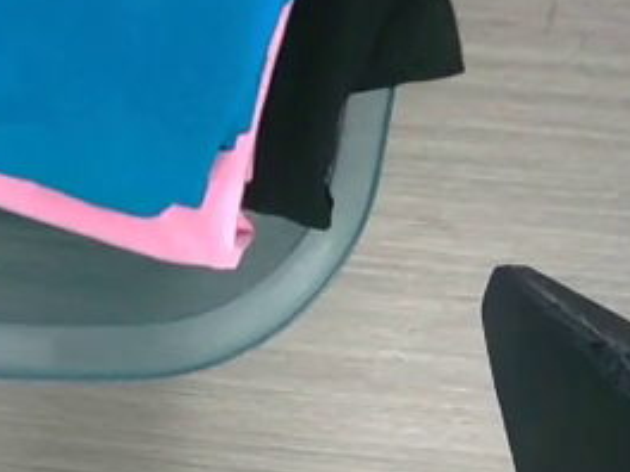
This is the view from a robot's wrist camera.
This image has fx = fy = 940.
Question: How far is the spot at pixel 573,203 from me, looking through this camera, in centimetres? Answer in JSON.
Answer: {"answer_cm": 36}

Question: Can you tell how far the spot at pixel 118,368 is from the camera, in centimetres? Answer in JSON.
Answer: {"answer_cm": 28}

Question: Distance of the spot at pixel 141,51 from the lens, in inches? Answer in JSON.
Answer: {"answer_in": 10}

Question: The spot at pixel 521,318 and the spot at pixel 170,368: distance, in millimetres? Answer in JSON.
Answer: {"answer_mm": 169}

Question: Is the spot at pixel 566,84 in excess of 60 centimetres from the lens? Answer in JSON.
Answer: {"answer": false}

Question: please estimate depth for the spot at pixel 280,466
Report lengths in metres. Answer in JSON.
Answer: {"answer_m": 0.37}

